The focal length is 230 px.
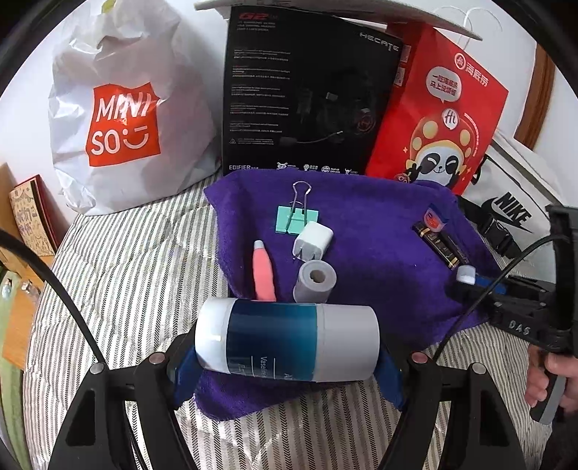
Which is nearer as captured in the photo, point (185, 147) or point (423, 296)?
point (423, 296)

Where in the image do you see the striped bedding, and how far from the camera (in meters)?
(136, 269), 0.181 meters

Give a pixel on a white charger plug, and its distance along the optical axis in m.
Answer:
(313, 241), 0.194 m

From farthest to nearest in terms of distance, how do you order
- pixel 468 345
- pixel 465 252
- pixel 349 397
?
pixel 465 252 > pixel 468 345 > pixel 349 397

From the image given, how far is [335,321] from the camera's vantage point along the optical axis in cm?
8.7

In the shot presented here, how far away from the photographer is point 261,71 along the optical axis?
0.20 m

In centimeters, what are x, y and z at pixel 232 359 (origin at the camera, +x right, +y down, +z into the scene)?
(-2.3, 5.0, 8.0)

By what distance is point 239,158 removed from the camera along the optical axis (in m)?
0.28

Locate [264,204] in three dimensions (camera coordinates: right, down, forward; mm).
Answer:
(-27, -33, 247)

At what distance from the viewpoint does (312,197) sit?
26.8 centimetres

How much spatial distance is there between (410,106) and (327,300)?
0.27 metres

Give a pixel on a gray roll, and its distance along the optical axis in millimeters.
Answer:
(315,281), 172 millimeters

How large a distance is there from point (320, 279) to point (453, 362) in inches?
6.43

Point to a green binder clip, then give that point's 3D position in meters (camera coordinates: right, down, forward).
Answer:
(296, 218), at (0.008, -0.017, 0.228)

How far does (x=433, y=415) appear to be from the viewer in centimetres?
3.9

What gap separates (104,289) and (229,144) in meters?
0.22

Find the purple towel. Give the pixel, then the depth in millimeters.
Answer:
(373, 233), 251 millimeters

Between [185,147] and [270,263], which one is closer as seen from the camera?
[270,263]

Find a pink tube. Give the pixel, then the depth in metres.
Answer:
(263, 269), 0.183 metres

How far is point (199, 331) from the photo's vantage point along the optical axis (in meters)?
0.08

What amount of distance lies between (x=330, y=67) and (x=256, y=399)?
32.4 cm

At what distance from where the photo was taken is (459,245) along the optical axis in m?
0.26

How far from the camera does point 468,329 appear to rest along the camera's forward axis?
0.578ft
